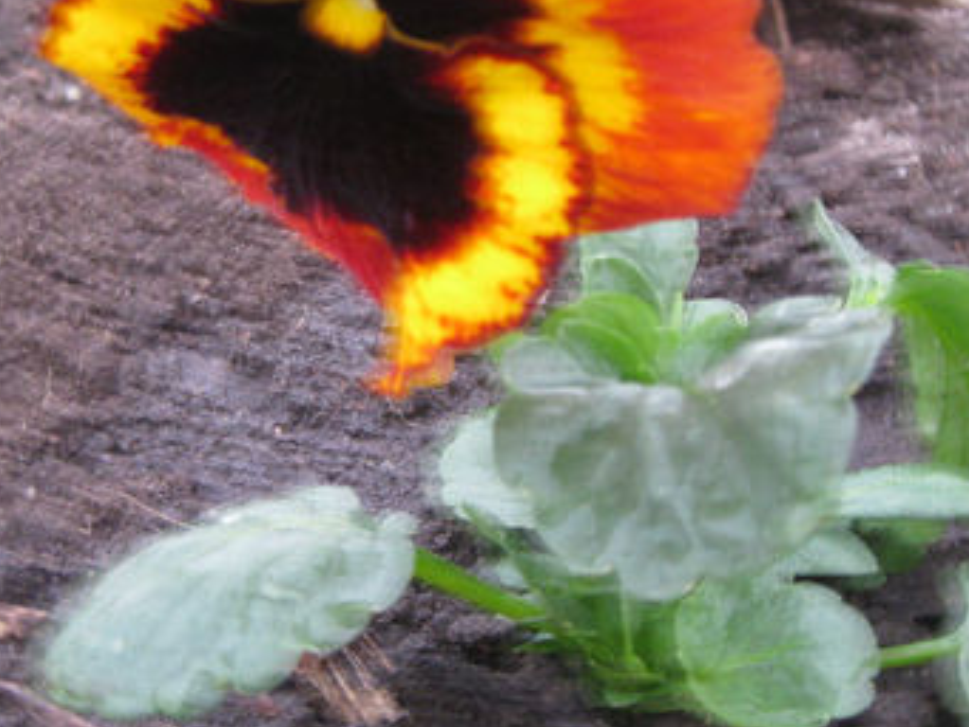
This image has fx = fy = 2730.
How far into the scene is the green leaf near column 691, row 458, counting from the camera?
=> 229 mm
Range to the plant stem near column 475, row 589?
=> 274 mm
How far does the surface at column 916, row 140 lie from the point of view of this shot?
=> 356 mm
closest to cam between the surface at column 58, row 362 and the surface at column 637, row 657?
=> the surface at column 637, row 657
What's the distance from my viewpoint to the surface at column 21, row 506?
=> 309 mm
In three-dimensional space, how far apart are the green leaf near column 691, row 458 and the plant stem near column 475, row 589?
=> 51 mm
